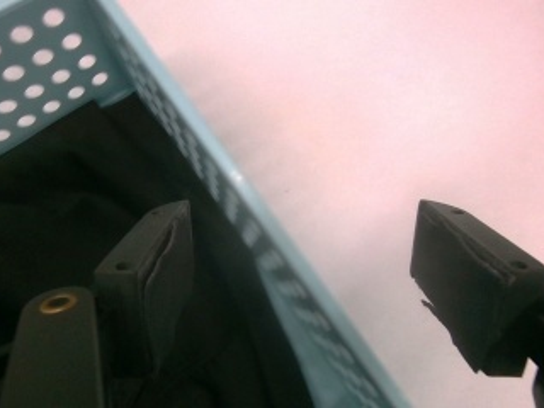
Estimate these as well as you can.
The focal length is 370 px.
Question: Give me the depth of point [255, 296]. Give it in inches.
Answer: approximately 8.2 inches

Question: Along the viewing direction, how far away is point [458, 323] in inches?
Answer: approximately 3.2 inches

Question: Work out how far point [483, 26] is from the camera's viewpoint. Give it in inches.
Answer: approximately 10.3 inches

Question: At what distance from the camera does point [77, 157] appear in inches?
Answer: approximately 8.2 inches

